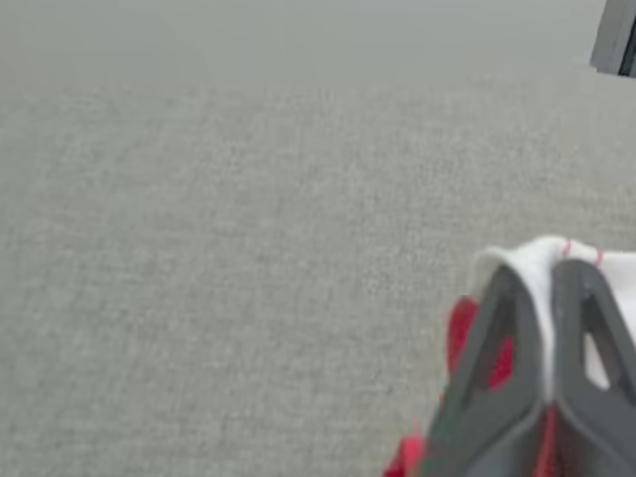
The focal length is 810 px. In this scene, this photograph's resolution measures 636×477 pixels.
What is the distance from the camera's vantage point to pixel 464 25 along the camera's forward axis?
66.7cm

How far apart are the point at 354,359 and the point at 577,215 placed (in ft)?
0.327

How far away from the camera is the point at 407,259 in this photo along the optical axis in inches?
9.52

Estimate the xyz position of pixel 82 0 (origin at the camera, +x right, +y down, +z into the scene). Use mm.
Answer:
(-177, -187, 704)

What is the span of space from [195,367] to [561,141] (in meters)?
0.167

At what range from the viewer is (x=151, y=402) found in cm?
20.2

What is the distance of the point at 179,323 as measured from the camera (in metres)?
0.222

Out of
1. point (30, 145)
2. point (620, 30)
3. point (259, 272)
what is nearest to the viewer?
point (259, 272)

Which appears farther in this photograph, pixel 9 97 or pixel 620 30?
pixel 620 30

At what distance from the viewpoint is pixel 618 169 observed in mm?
289

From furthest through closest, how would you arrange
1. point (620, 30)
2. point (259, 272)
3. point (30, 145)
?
point (620, 30) → point (30, 145) → point (259, 272)

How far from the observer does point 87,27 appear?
716 mm

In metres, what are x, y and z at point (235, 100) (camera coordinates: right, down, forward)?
(-0.029, -0.051, 0.317)

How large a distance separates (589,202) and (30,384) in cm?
17.3

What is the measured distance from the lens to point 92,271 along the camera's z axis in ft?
0.779

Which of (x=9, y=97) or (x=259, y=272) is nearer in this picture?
(x=259, y=272)

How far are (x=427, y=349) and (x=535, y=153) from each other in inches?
4.56

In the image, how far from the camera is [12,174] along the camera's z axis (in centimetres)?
27.4

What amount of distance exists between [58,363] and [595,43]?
22.44 inches

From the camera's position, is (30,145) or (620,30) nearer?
(30,145)

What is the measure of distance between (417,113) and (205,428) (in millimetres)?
163

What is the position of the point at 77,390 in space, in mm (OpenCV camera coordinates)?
(-52, 35, 205)

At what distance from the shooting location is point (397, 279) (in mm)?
236
